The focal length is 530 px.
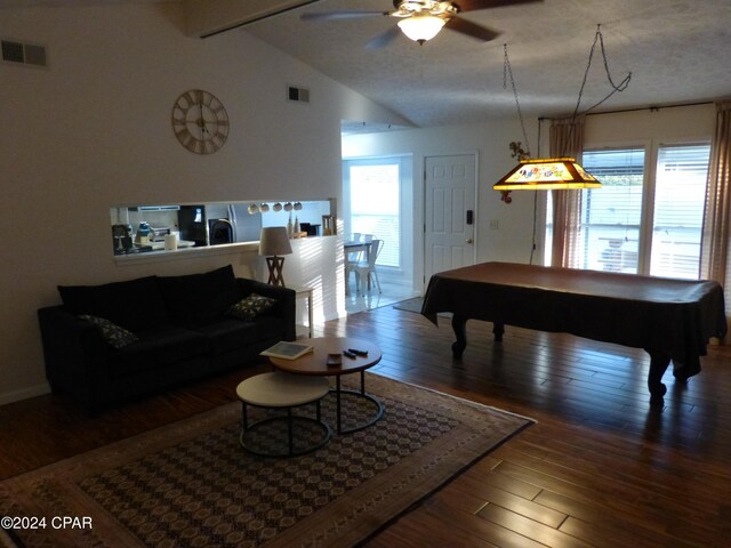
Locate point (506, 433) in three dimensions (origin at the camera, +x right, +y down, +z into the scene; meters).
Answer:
(0.90, 1.02, 3.40)

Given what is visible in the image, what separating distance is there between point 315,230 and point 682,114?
4099 millimetres

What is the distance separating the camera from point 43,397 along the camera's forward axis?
4082 millimetres

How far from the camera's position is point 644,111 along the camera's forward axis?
18.6ft

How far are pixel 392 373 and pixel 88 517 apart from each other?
2539 millimetres

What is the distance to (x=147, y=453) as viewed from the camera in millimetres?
3176

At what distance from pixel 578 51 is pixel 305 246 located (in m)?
3.34

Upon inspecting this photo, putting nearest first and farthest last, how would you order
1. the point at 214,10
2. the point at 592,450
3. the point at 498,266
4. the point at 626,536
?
the point at 626,536 < the point at 592,450 < the point at 214,10 < the point at 498,266

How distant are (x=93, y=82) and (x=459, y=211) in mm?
4700

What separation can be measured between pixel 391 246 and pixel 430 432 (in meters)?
5.51

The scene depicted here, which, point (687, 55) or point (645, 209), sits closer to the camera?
point (687, 55)

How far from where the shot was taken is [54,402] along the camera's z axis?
3.99 metres

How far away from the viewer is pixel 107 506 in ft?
8.71

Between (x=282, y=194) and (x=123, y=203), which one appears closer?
(x=123, y=203)

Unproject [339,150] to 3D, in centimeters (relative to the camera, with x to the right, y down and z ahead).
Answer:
(-31, -147, 632)

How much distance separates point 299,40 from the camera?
17.2 feet

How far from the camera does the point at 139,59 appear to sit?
451cm

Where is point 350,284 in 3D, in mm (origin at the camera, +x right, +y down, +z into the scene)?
(-255, 179, 8789)

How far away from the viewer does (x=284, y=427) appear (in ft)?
11.5

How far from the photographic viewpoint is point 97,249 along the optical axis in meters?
4.38

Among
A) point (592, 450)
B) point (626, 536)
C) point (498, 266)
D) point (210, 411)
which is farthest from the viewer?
point (498, 266)

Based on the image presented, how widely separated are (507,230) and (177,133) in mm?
4146

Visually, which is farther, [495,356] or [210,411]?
[495,356]
